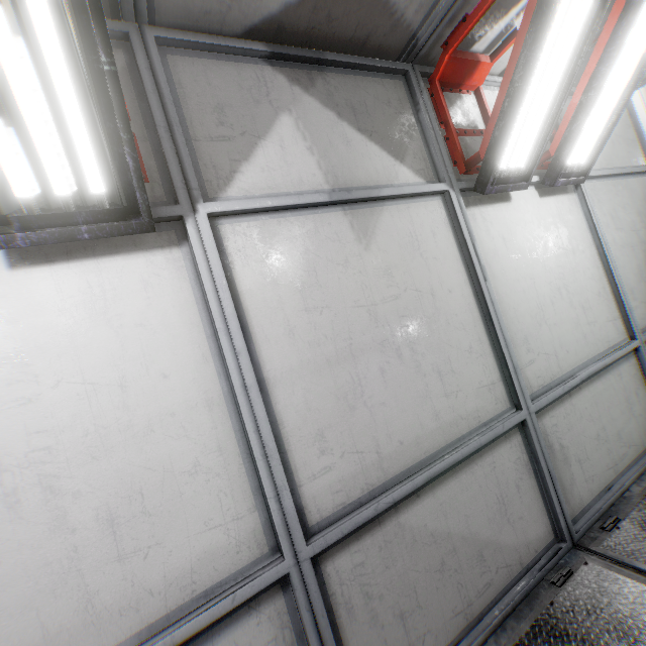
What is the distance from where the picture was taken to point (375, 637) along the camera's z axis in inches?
69.6

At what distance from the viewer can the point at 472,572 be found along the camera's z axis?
2102 mm

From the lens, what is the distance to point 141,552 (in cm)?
141

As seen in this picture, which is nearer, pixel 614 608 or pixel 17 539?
pixel 17 539

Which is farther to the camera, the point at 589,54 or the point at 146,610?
the point at 589,54

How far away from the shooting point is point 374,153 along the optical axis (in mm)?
2369

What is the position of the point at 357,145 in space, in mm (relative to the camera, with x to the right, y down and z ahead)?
(250, -1269, 2314)

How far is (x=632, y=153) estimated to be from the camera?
4.25m

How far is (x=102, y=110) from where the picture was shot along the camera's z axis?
1.27 m

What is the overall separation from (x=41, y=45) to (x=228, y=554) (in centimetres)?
214

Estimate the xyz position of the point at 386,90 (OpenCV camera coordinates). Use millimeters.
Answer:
(494, -1823, 2531)

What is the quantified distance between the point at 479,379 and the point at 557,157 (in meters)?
2.21

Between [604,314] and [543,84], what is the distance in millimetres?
2294

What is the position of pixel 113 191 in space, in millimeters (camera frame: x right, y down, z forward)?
(-910, -572, 1403)

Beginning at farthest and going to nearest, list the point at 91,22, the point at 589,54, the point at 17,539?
1. the point at 589,54
2. the point at 17,539
3. the point at 91,22

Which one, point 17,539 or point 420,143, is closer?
point 17,539

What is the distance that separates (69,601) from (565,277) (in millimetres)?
4128

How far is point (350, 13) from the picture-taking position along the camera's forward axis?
2.12 metres

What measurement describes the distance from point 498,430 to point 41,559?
8.54 ft

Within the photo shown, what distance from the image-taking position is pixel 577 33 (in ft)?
7.16

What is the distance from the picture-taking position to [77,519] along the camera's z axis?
1339 mm

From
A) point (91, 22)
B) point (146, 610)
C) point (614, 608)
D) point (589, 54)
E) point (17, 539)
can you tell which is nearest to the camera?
point (91, 22)

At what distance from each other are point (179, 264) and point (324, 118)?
146cm
